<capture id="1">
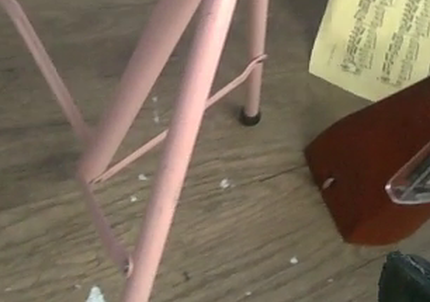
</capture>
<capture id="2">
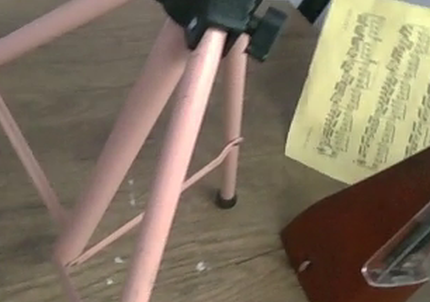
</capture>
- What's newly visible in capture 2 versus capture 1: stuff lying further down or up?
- Up.
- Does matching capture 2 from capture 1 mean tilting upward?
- Yes.
